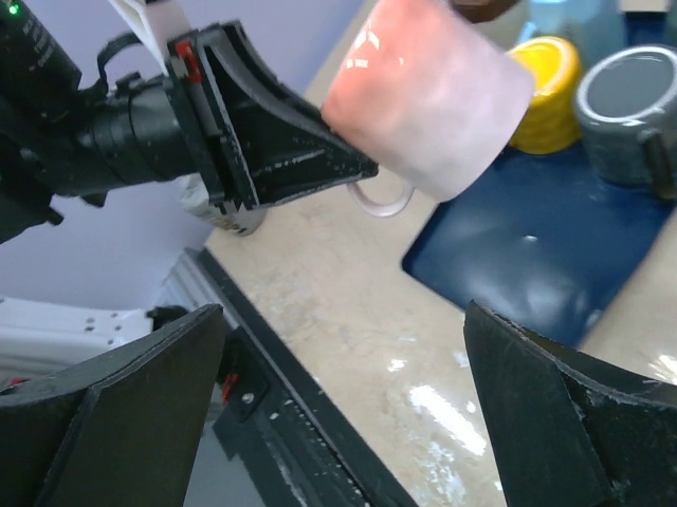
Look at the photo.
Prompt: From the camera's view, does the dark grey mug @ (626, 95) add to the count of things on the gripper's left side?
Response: no

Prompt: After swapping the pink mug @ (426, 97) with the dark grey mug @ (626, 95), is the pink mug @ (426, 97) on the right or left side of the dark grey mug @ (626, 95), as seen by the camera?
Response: right

